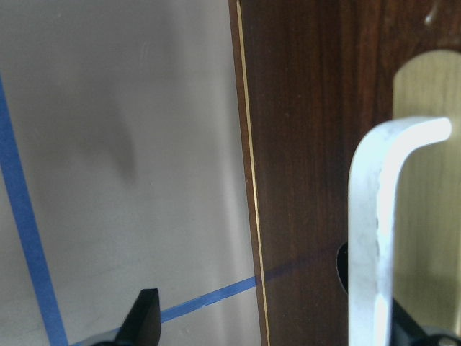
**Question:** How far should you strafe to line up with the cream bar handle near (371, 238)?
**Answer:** Best guess: 34mm right.

